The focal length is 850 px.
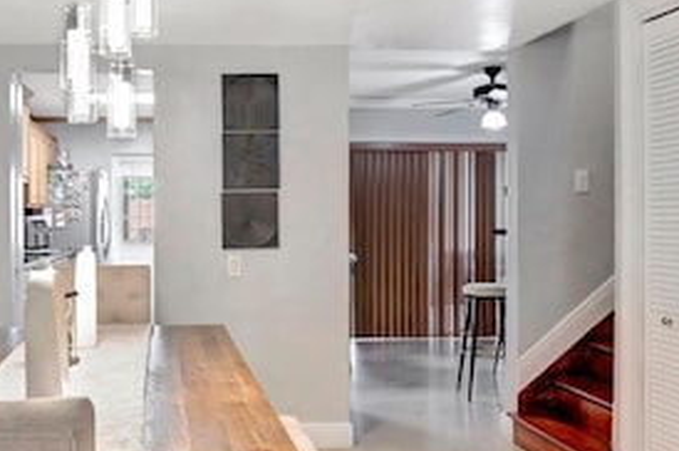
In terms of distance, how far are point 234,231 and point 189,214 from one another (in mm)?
255

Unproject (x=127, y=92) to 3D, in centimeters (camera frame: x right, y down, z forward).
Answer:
(-68, -43, 268)

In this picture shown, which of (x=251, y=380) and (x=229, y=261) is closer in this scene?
(x=251, y=380)

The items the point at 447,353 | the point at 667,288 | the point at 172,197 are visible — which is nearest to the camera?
the point at 667,288

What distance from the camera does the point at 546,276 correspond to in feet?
16.0

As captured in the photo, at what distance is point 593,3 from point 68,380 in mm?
2779

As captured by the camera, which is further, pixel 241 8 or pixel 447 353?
pixel 447 353

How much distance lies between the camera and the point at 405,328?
27.5 ft

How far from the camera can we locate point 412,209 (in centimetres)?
843

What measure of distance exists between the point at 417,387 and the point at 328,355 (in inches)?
68.2

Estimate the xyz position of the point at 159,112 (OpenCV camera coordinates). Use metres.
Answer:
(-0.95, -0.59, 4.40)

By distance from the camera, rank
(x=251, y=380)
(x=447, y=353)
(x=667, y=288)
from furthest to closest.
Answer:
1. (x=447, y=353)
2. (x=667, y=288)
3. (x=251, y=380)

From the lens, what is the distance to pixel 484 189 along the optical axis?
8640mm

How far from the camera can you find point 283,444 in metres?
1.80

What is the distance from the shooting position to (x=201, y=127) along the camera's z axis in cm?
445

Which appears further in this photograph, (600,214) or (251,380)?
(600,214)

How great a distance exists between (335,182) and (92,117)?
83.0 inches

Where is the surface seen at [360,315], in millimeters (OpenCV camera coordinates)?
(173, 871, 8266)

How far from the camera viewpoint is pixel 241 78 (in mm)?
4507

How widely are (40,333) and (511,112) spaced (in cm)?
368

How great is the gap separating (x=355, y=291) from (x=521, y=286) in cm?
352

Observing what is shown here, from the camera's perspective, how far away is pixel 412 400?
572 cm

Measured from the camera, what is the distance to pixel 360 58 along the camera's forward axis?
554cm
